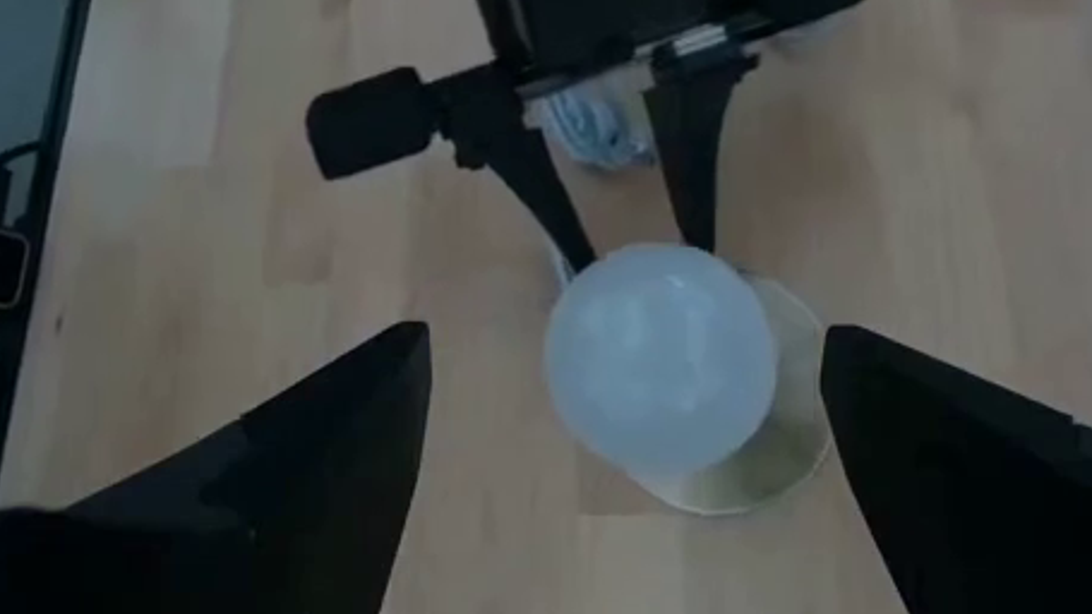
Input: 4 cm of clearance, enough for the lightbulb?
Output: No
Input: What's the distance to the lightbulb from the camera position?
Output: Approx. 19.4 cm
